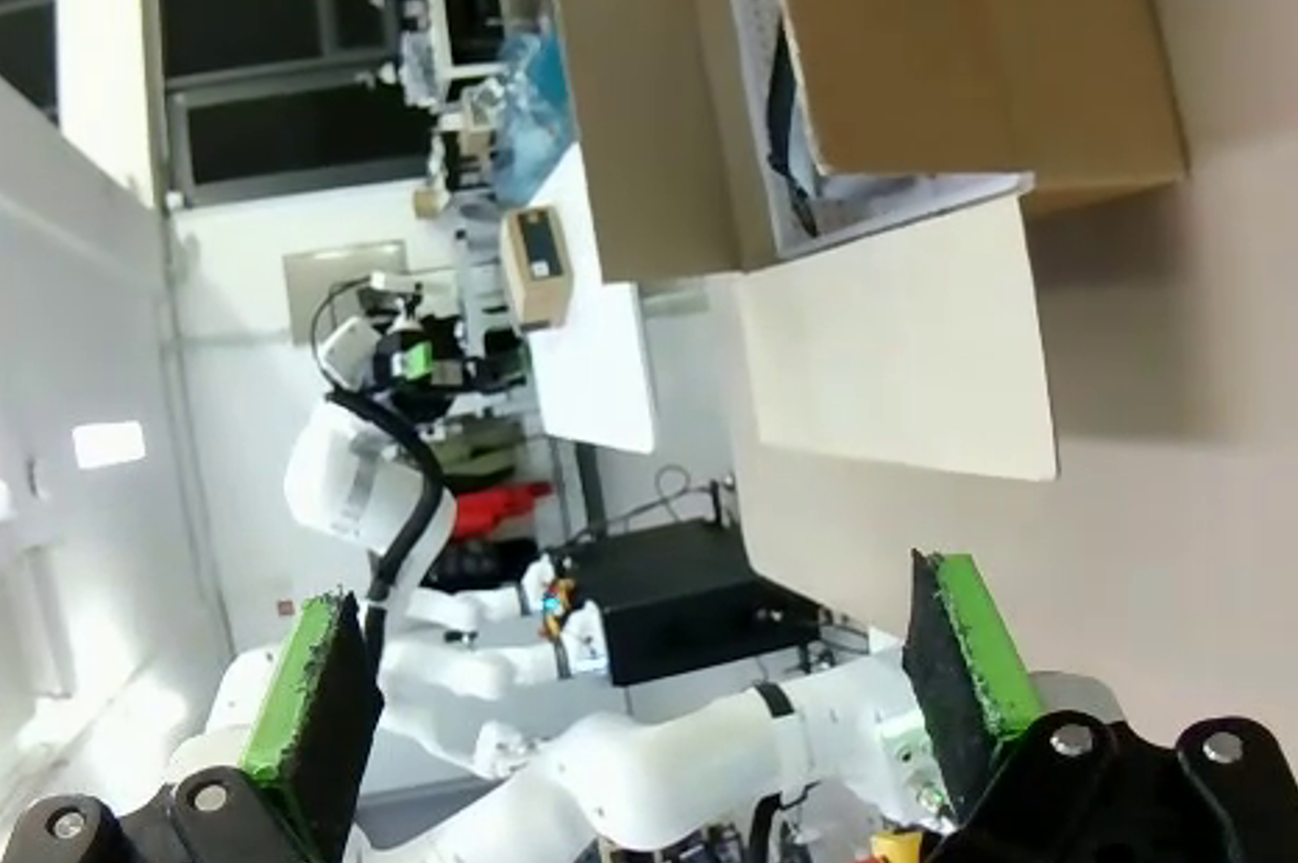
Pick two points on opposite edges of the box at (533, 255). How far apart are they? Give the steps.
Real size ≈ 24.9 cm
Edges: (527, 211), (544, 327)
Size in pixels = sqrt((544 - 527)^2 + (327 - 211)^2) = 117 px
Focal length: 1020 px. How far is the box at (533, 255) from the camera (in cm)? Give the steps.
Distance = focal length * real size / size in pixels = 1020 * 24.9 / 117 = 217.1 cm
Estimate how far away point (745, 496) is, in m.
1.099
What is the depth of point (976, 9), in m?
0.380
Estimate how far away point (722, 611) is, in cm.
268.0
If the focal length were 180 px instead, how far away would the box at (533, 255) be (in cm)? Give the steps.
Distance = focal length * real size / size in pixels = 180 * 24.9 / 117 = 38.3 cm
